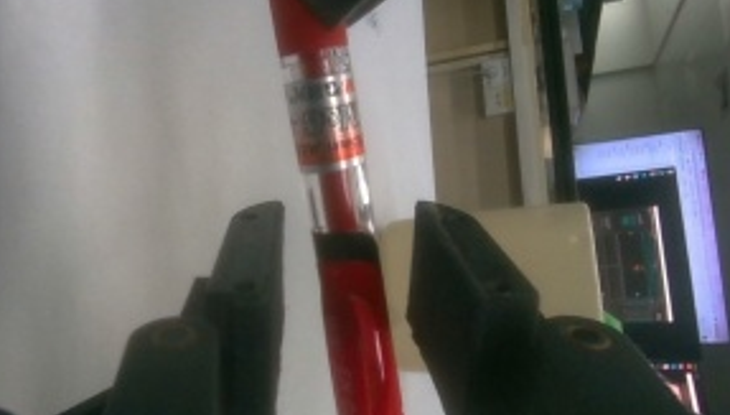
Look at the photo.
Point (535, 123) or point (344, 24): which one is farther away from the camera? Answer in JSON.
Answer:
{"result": "point (535, 123)"}
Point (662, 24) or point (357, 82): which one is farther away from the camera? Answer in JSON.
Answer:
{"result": "point (662, 24)"}
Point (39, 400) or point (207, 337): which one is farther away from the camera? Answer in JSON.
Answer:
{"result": "point (39, 400)"}
